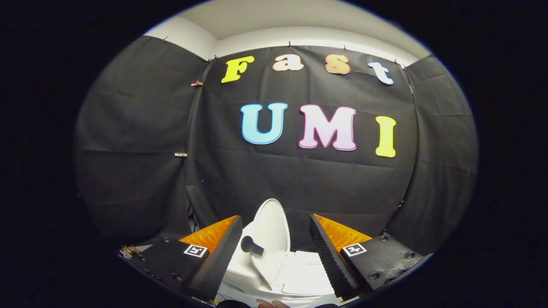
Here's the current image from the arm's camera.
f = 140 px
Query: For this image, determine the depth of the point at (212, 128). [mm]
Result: Approx. 931 mm.
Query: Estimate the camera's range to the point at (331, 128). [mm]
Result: Approx. 756 mm.
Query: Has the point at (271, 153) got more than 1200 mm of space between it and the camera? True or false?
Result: False.
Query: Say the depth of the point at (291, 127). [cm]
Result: Approx. 80.8 cm.
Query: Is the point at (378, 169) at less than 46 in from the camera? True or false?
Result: True.
